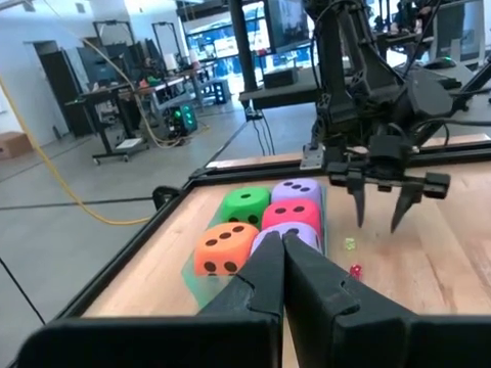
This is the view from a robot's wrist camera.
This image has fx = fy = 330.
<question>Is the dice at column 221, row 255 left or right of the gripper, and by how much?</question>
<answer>Should be 4.7 cm left.</answer>
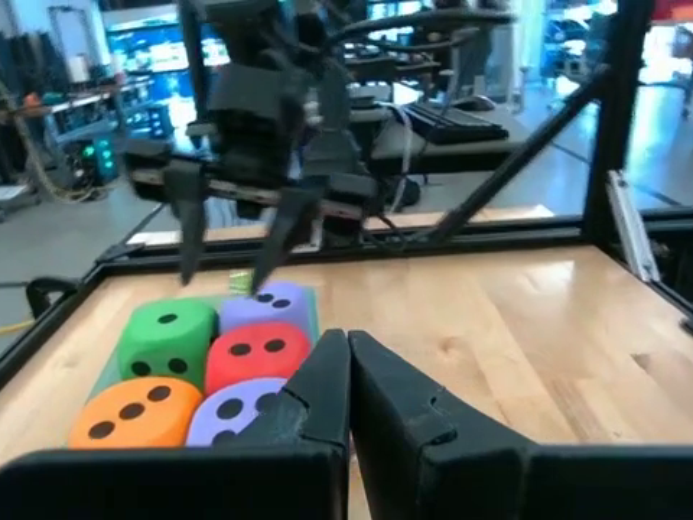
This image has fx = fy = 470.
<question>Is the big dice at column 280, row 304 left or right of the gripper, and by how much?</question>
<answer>Should be 3.1 cm left.</answer>
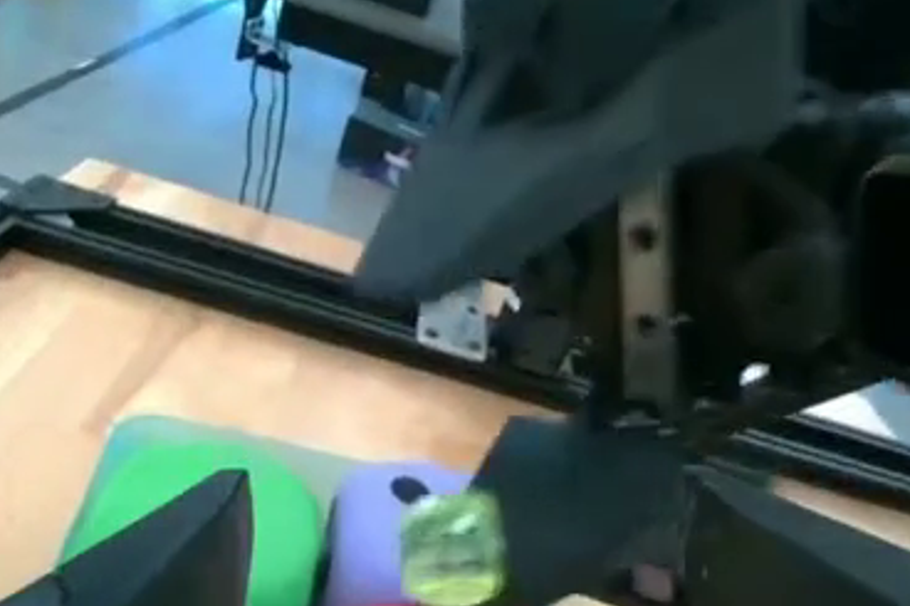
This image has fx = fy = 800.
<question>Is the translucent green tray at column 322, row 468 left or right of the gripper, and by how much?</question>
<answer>Should be 3.8 cm left.</answer>
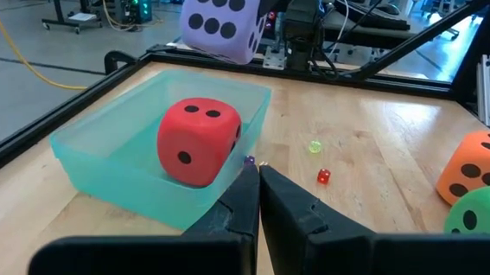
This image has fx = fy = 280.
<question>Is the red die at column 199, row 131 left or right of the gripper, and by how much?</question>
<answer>Should be 4.5 cm left.</answer>
